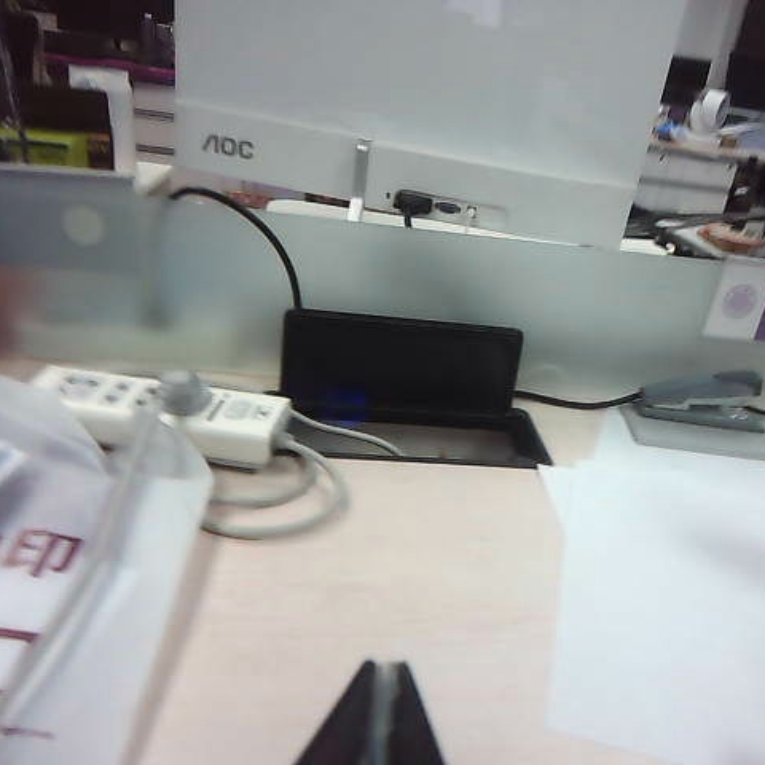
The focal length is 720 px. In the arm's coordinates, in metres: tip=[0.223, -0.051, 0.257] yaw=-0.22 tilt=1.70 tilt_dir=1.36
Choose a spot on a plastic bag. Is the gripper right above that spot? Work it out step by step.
Plastic bag: at (27, 590)
Spot straight below the gripper: below the image
Gap right in the image ≈ -0.193 m
Gap up in the image ≈ 0.236 m
Image right, in the arm's axes = (cos(yaw), sin(yaw)) = (cos(-0.22), sin(-0.22)) = (0.976, -0.218)
Image up, in the arm's axes = (-sin(yaw), cos(yaw)) = (0.218, 0.976)
Move = gap right · image right + gap up · image up = -0.193 · (0.976, -0.218) + 0.236 · (0.218, 0.976) = (-0.137, 0.272) m
New position = tip + move = (0.223, -0.051) + (-0.137, 0.272) = (0.086, 0.221) m
Distance to move = √((-0.137)² + 0.272²) = 0.305 m
Lined up (within 0.02 m)? 0.305 ≥ 0.02, so no
